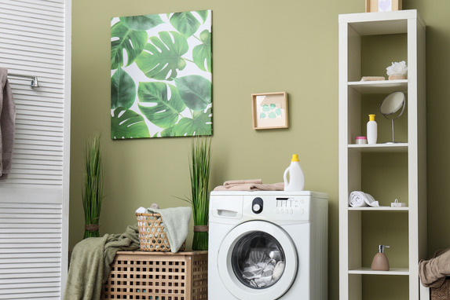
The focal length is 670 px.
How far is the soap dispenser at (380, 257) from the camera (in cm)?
382.6
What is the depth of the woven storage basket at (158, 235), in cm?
404.3
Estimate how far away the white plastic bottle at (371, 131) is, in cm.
387.5
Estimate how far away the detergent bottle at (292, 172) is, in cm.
390.2
